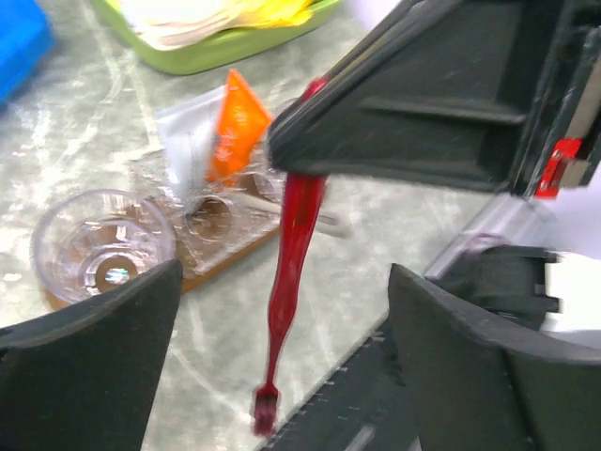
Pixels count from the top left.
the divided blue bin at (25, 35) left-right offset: 25 centimetres to the left
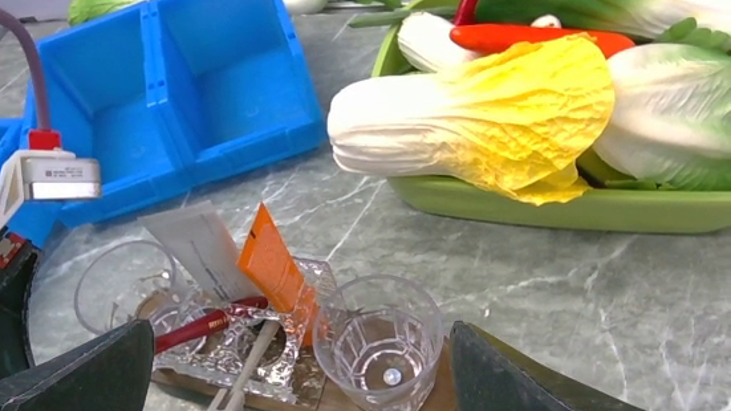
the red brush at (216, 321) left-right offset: 7 centimetres to the left
